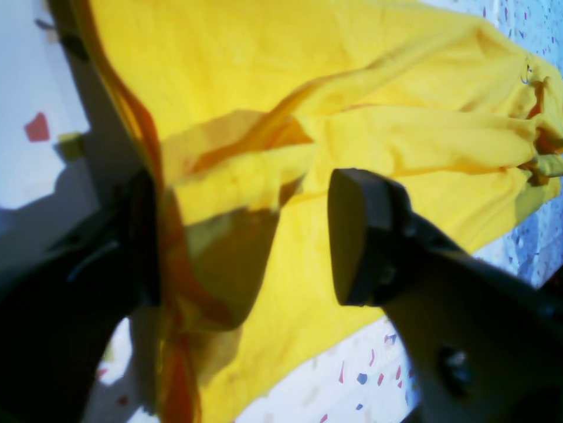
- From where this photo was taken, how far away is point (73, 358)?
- 6.7 cm
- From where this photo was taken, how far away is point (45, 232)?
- 9.6 cm
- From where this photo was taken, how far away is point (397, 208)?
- 8.5 cm
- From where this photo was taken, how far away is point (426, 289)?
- 7.5 cm
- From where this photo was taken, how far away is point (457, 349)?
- 6.8 cm
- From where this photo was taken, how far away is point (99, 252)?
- 6.9 cm
